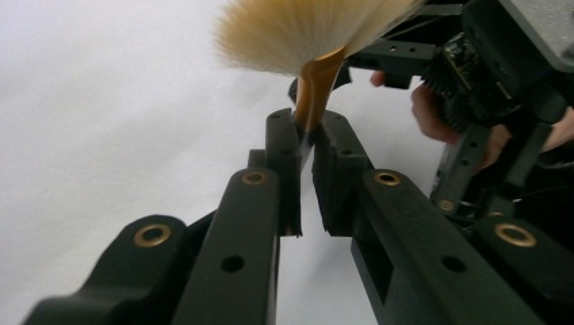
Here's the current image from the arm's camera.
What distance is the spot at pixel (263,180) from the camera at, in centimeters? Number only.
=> 8.0
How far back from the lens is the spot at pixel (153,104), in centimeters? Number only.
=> 20.3
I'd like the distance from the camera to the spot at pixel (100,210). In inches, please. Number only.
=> 6.3
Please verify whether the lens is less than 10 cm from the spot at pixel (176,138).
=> No
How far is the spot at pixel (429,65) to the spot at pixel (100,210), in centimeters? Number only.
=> 20.1
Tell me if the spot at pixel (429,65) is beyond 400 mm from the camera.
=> No
